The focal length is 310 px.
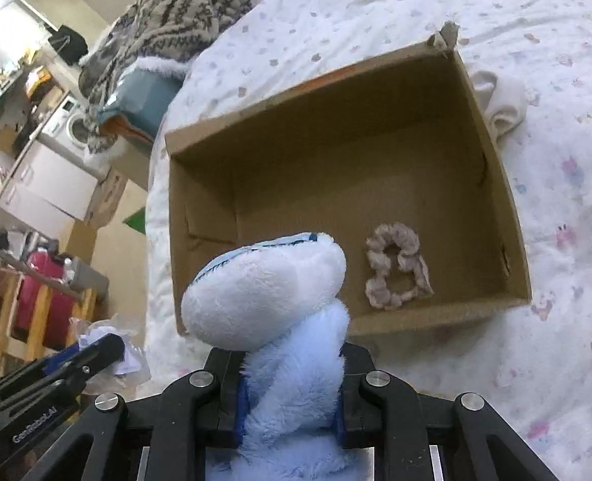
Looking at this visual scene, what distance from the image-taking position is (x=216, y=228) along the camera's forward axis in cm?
34.0

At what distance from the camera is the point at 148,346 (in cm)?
37.5

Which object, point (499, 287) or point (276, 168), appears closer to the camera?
point (499, 287)

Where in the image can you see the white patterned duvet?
(571, 144)

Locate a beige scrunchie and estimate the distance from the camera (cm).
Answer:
(397, 265), 27.2 cm

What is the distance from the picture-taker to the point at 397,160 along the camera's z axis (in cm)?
28.7

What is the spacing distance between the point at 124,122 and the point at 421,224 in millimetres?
565

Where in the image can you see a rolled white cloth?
(502,98)

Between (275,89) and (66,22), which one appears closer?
(275,89)

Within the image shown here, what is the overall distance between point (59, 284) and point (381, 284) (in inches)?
62.40

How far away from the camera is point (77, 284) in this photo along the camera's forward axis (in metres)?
1.337

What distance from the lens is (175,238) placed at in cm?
28.3

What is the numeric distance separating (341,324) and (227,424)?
0.042 meters

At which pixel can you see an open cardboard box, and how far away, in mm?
(327, 174), 321 mm

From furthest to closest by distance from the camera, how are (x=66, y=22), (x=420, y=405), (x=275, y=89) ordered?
(x=66, y=22) → (x=275, y=89) → (x=420, y=405)

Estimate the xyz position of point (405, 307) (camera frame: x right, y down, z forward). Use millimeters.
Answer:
(98, 60, 262)

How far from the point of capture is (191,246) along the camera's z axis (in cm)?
30.0

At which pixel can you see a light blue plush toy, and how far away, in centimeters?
[276,322], 7.5 centimeters

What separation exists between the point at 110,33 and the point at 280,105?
117.0 centimetres

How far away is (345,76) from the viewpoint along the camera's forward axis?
20.9cm

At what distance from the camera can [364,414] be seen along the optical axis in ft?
0.230

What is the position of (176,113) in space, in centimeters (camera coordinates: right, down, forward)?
(-24.0, -25.8, 56.0)
